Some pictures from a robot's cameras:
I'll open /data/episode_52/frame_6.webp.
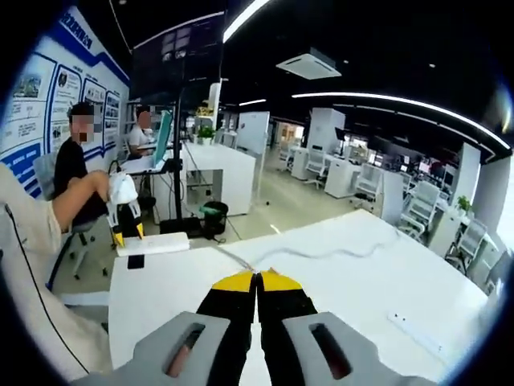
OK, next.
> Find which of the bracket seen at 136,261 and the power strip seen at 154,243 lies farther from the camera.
power strip
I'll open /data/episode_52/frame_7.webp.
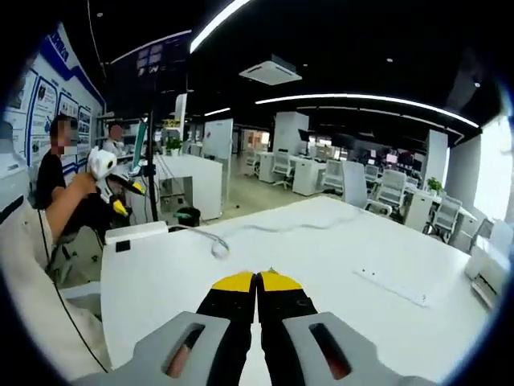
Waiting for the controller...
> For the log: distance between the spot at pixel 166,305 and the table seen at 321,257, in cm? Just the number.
41
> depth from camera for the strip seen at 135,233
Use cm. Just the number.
42
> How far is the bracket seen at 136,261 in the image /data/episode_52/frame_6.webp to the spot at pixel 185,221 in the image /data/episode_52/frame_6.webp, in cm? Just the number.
150
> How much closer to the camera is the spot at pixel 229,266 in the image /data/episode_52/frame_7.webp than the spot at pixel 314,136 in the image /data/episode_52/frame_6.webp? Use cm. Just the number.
469
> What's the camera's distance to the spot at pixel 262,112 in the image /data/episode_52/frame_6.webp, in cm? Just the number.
212
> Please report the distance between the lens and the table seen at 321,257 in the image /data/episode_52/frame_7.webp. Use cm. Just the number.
44
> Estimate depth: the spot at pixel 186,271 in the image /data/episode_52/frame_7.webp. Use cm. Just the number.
34
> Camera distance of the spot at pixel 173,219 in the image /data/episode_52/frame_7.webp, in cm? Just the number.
200
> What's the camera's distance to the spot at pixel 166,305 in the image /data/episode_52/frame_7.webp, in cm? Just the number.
24
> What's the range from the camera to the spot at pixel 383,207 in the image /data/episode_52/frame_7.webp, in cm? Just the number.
127
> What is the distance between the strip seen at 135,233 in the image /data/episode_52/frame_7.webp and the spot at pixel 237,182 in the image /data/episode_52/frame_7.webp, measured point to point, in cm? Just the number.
384
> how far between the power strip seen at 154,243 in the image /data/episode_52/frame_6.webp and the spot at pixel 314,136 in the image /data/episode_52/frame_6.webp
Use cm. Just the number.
556
